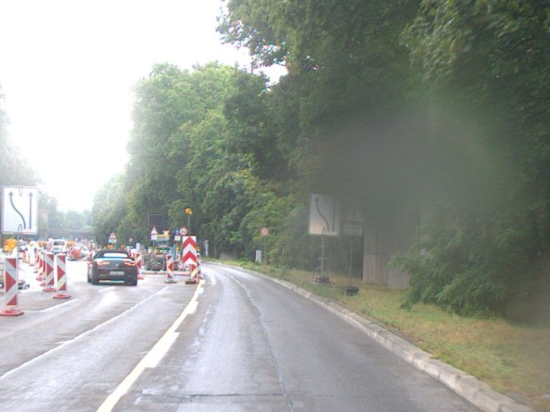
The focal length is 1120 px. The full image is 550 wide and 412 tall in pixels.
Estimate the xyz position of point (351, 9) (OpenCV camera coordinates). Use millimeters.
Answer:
(2062, -5083, 30457)

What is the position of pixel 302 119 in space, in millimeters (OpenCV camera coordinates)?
(1296, -3838, 52538)

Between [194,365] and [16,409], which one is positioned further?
[194,365]

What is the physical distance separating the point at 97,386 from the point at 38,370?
1594mm

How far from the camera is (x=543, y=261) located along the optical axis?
27.2 m

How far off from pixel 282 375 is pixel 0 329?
8.41 metres

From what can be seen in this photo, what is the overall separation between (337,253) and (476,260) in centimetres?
4116

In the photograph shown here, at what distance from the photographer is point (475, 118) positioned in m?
17.1

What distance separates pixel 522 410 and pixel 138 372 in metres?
5.44

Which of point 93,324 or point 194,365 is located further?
point 93,324

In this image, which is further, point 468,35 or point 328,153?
point 328,153

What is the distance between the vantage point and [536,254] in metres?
27.4

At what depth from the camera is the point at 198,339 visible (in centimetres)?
1837

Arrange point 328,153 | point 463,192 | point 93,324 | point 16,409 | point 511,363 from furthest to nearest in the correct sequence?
point 328,153 → point 93,324 → point 463,192 → point 511,363 → point 16,409

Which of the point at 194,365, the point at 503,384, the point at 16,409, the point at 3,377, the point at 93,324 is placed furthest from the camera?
the point at 93,324

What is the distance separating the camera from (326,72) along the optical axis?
51.5m

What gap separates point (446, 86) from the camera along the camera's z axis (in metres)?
17.1

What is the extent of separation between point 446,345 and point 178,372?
13.7ft

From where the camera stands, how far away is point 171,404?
1093cm

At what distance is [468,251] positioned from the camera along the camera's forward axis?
78.4 feet

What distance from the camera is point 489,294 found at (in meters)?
23.3

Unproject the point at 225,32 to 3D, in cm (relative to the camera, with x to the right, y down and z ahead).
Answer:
(-253, -851, 5807)

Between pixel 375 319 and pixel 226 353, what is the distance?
5.92m
